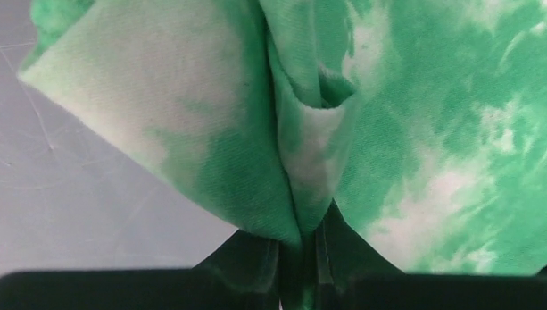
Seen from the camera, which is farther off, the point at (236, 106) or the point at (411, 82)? point at (411, 82)
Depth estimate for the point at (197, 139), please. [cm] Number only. 9.0
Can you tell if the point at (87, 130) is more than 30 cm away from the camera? Yes.
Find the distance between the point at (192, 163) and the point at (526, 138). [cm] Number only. 15.2
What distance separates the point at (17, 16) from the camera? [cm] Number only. 38.0
